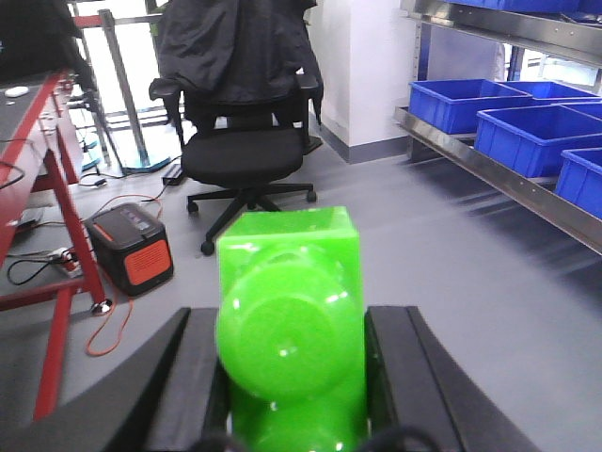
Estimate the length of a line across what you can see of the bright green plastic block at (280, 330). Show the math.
Actual span ≈ 2.8 cm
Edges: (216, 332), (362, 328)
Span in the image = √((362 − 216)² + (332 − 328)²) = 146 px
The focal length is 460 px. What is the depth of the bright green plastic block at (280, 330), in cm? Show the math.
Distance from the camera = focal length × actual span ÷ span in the image = 460 × 2.8 ÷ 146 = 8.8 cm
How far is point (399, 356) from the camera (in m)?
0.089
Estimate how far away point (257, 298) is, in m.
0.087
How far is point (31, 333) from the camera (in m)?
1.687
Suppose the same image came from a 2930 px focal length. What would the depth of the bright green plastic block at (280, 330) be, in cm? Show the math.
Distance from the camera = focal length × actual span ÷ span in the image = 2930 × 2.8 ÷ 146 = 56.2 cm
